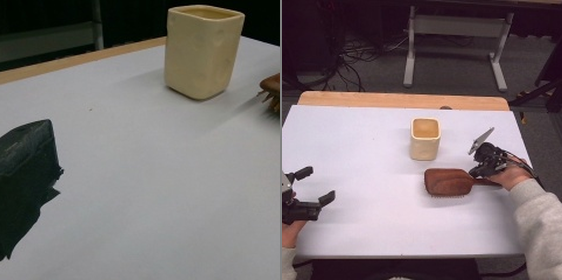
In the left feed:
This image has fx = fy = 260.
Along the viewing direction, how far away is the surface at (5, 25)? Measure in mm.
about 1774mm

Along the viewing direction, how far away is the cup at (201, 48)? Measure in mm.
about 311mm

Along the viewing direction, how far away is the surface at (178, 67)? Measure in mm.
about 349mm

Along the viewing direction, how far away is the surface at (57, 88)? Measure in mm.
about 388mm

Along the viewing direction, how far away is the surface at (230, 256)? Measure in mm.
about 178mm

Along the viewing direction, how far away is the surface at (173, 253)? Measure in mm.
about 180mm

